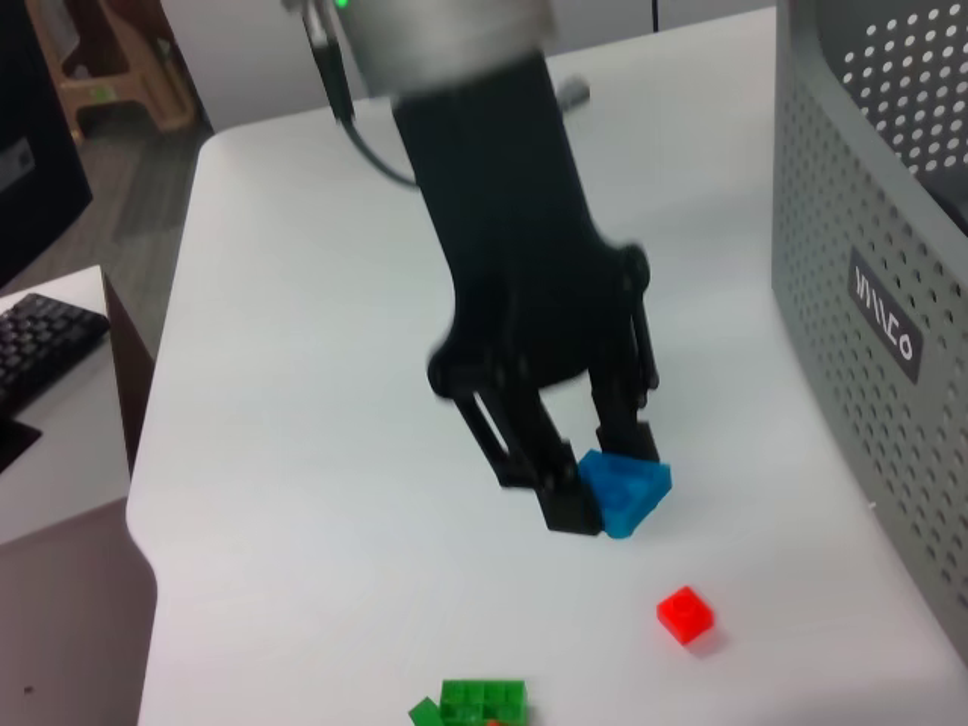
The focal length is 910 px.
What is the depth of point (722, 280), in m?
0.51
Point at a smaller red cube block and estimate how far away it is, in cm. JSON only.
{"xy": [687, 616], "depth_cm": 35.6}
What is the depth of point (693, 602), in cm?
35.9
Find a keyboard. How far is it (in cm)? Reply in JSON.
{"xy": [49, 333], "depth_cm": 90.2}
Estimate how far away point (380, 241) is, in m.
0.60
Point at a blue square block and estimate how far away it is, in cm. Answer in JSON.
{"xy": [629, 487], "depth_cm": 35.1}
